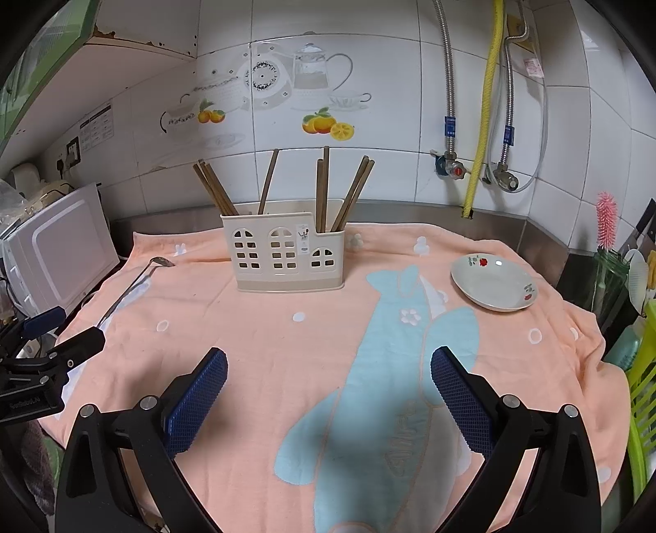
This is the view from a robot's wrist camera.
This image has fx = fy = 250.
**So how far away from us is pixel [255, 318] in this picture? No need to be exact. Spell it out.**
Three hundred seventy-eight millimetres

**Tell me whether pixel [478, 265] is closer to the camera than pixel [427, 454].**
No

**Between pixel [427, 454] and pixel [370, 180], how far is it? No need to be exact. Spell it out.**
Four hundred sixty-nine millimetres

